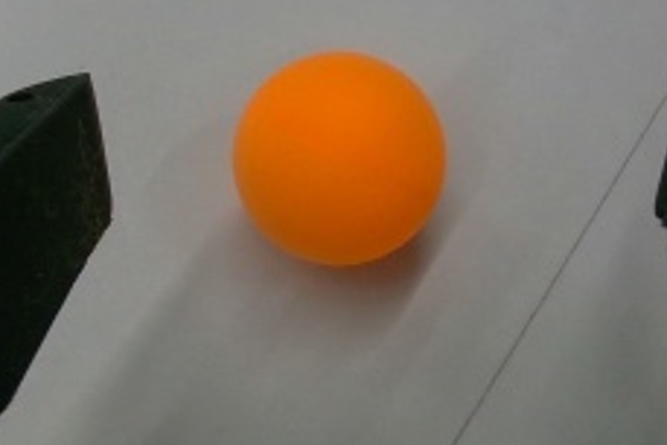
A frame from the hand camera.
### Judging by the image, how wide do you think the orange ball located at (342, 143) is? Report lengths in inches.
1.4 inches

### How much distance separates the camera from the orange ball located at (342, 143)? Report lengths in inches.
4.0 inches

